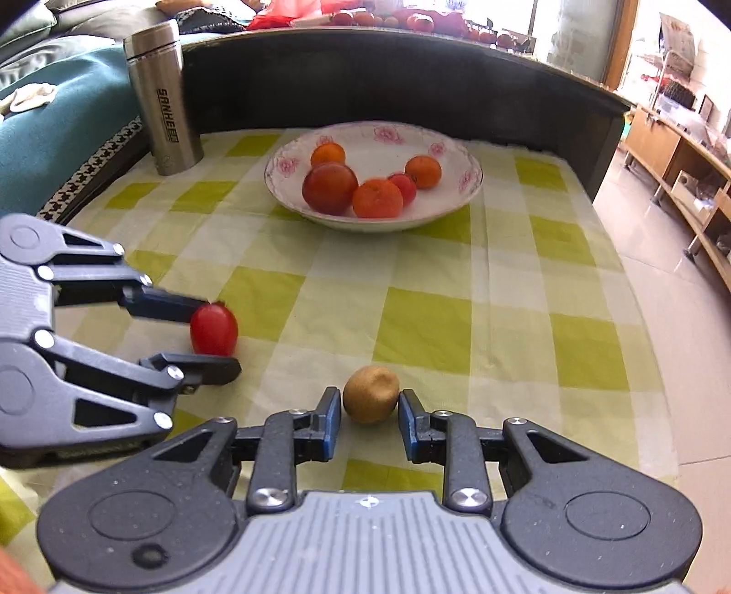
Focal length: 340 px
(1) So which is further, the brown kiwi near (x=369, y=395) or the floral plate near (x=470, y=169)?
Solution: the floral plate
(2) Identify whichever of the dark curved wall near (x=410, y=78) and the steel flask near (x=165, y=96) lies farther from the camera.
Solution: the dark curved wall
(3) Out of point (x=342, y=373) and point (x=120, y=114), which one is the farther away?
Solution: point (x=120, y=114)
(4) Point (x=489, y=380) is how far from the camera? (in centimetres)
Solution: 17.9 cm
(5) From where this photo was taken, how far away is point (x=312, y=60)? (in centimetres)
Solution: 30.4 cm
(6) How far off is point (x=261, y=40) from whoever took this picture? (in centimetres)
Solution: 28.1 cm
(7) Check whether the distance from the camera to point (x=395, y=443) is below 7.4 cm. Answer yes or no.
Solution: no
